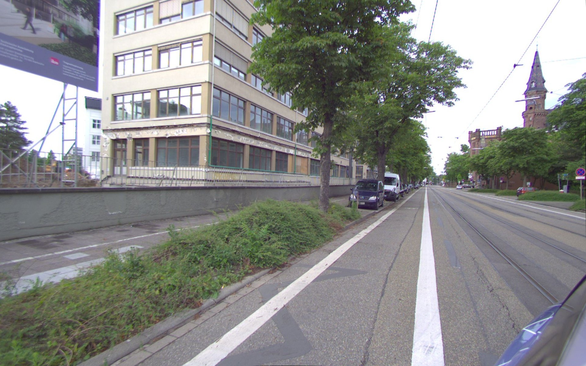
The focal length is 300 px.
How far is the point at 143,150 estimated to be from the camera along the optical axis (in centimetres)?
2798

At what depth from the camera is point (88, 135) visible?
76152mm

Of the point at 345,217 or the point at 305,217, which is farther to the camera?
the point at 345,217

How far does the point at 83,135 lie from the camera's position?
7546 centimetres

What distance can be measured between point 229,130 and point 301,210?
20952 mm

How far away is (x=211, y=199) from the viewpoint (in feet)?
37.3

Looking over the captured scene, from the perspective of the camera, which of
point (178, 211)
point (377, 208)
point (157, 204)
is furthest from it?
point (377, 208)

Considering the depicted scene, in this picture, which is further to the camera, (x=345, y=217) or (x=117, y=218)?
(x=345, y=217)

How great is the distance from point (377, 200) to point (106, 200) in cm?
1372

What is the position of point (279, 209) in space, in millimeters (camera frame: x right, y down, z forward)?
(-213, 664, 6937)

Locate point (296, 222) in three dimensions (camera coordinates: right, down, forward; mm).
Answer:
(168, 991, 7207)

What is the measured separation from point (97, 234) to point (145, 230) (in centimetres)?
101

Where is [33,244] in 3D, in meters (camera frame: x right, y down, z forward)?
(-4.81, 1.18, 5.70)

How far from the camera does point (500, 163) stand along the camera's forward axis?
49.7 meters

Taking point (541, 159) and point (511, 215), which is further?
point (541, 159)

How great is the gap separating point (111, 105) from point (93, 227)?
26.7 meters

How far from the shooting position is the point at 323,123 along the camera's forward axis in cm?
1131

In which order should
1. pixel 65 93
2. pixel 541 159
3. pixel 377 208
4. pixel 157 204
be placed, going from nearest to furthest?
pixel 65 93, pixel 157 204, pixel 377 208, pixel 541 159

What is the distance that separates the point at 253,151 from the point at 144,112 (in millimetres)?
12985

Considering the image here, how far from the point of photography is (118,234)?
6.84m

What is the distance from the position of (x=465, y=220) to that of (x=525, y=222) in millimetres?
2288

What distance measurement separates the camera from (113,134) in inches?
1152

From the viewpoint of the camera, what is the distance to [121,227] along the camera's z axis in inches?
301
